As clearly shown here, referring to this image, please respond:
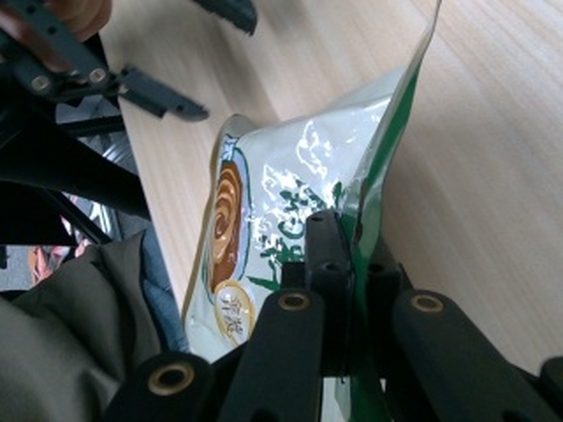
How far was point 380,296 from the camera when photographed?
7.8cm

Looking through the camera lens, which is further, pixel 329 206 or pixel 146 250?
pixel 146 250

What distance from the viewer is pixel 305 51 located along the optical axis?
20.0cm

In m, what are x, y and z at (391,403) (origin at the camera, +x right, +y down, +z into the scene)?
(0.021, 0.036, 0.071)

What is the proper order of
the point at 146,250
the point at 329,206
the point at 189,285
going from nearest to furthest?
the point at 329,206 → the point at 189,285 → the point at 146,250

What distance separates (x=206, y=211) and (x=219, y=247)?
0.164 feet

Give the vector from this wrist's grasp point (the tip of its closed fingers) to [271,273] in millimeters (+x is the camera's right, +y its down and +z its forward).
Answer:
(-18, 19, 42)

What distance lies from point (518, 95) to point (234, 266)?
131 millimetres

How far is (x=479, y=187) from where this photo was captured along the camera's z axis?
5.61 inches

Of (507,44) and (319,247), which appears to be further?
(507,44)

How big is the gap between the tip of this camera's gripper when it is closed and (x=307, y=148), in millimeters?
47

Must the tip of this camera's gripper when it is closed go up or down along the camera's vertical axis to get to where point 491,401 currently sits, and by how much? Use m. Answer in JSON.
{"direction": "down", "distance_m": 0.017}

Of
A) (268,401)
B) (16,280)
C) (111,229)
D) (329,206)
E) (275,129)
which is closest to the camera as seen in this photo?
(268,401)

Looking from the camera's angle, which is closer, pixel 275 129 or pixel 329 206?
pixel 329 206

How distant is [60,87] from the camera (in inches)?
6.78

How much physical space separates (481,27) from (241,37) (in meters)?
0.134

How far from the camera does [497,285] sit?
0.134 metres

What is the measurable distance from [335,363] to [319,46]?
6.46 inches

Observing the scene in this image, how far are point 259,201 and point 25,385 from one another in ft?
0.877

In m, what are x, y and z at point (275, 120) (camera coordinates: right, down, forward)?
(-0.003, -0.048, 0.205)

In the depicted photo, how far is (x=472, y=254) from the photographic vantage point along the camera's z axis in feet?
0.461

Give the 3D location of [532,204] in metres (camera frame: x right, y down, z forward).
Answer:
(0.089, -0.002, 0.132)

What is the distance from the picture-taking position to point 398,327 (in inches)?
2.59

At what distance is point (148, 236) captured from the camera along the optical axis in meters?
0.390

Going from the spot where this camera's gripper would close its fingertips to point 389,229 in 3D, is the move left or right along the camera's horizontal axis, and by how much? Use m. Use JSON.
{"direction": "right", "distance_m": 0.032}

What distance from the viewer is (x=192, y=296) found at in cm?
21.0

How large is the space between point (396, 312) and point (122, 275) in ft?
1.139
